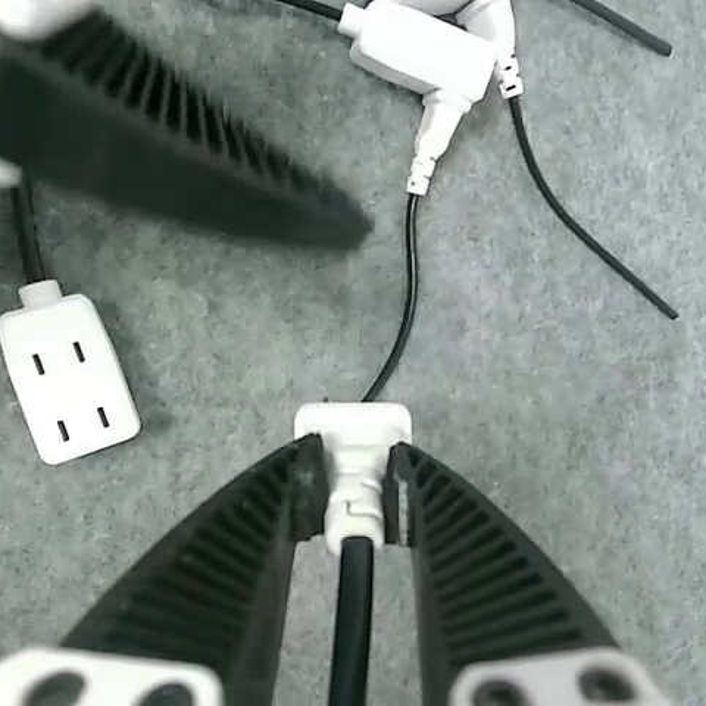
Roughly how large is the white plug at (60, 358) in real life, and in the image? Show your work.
Physical span ≈ 5.6 cm
Opposite edges: (34, 285), (93, 451)
Span in pixels = √((93 - 34)² + (451 - 285)²) = 176 px
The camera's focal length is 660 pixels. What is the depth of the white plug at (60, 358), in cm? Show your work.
Distance from the camera = focal length × physical span / span in pixels = 660 × 5.6 / 176 = 21.0 cm
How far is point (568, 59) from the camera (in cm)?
28.9
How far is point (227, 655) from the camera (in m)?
0.08
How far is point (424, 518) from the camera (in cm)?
11.1
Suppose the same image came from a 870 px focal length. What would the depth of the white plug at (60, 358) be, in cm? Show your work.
Distance from the camera = focal length × physical span / span in pixels = 870 × 5.6 / 176 = 27.7 cm
